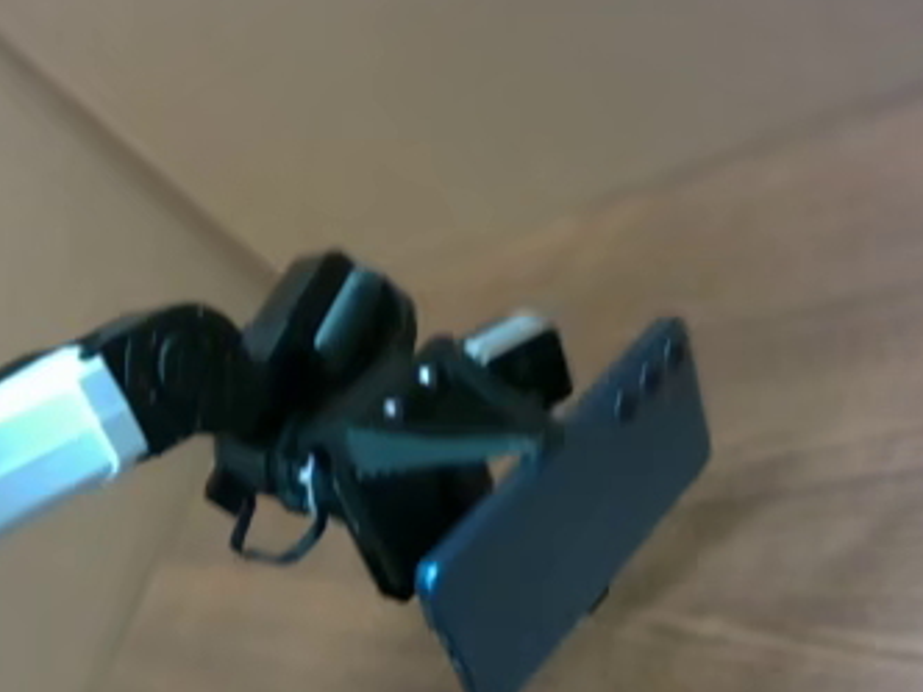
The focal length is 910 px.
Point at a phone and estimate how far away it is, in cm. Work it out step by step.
Location: (518, 571)
Endpoints: (448, 650), (699, 390)
Size in the image = √((699 - 448)² + (650 - 390)²) = 361 px
True size ≈ 14.2 cm
Distance from the camera = focal length · true size / size in the image = 910 · 14.2 / 361 = 35.8 cm
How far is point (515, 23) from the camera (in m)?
0.667
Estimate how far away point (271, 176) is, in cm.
96.5
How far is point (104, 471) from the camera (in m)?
0.389
